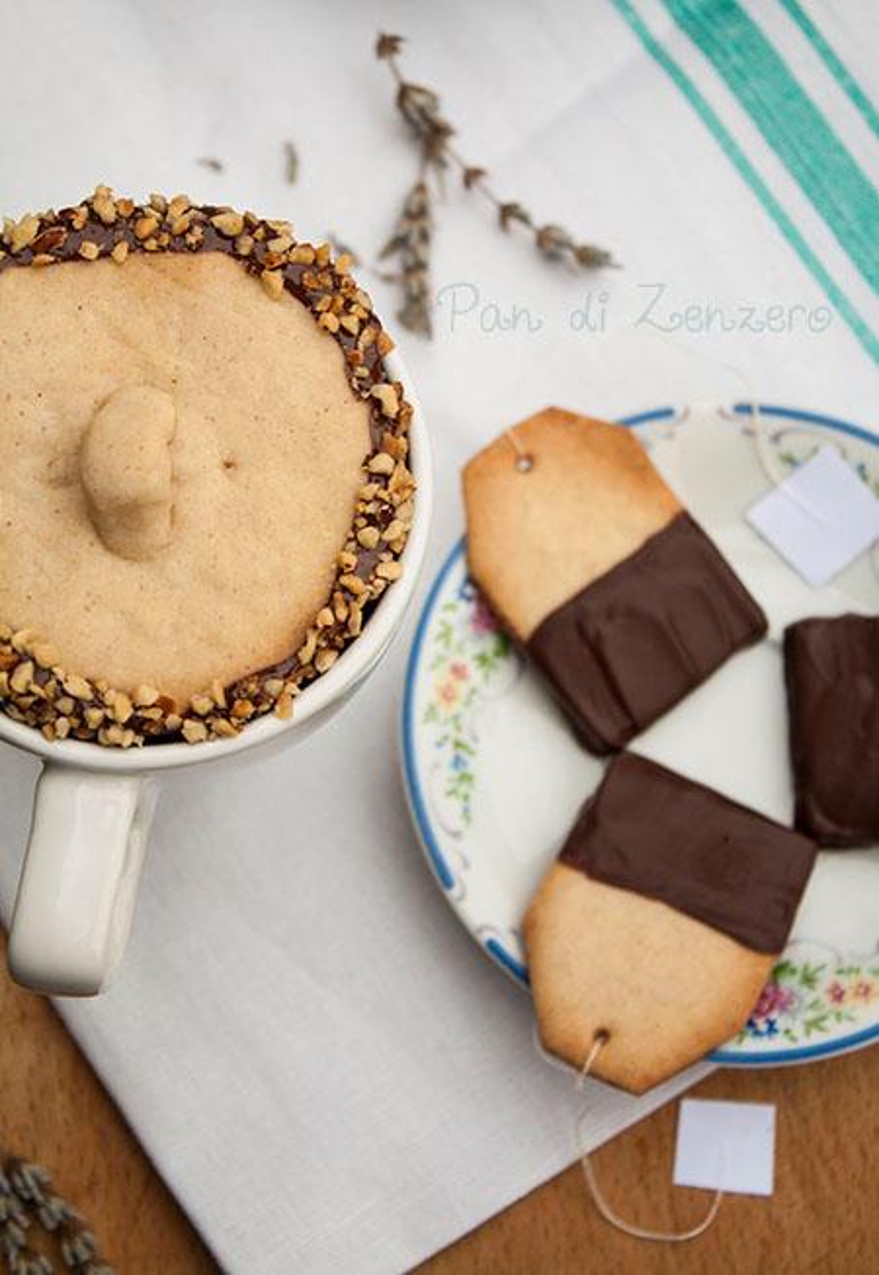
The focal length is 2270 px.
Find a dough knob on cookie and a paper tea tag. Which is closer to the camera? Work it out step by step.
Dough knob on cookie: at (131, 471), depth ~ 35.8 cm
Paper tea tag: at (725, 1147), depth ~ 48.6 cm
Depths: 35.8 < 48.6
Answer: dough knob on cookie
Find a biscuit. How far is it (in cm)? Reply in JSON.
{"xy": [600, 573], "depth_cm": 47.5}
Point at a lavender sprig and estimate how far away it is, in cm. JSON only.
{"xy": [473, 178], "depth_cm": 49.6}
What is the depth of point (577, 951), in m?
0.461
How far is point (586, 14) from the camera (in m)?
0.504
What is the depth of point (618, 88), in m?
0.504
